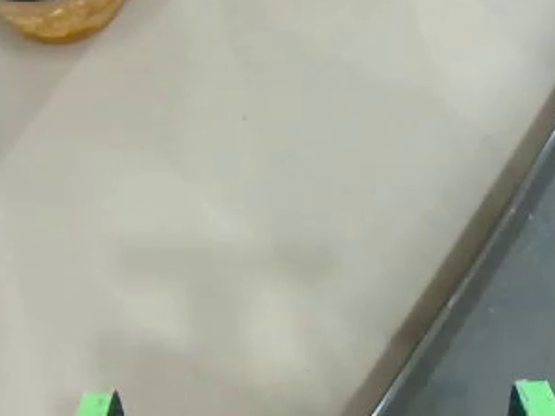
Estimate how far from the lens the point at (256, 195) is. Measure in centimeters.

25.4 cm

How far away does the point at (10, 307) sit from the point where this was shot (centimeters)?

23.9 cm

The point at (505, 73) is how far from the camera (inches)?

10.7 in

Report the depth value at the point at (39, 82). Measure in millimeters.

251 mm

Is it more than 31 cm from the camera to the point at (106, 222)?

No

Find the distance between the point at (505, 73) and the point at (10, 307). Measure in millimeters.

222 mm

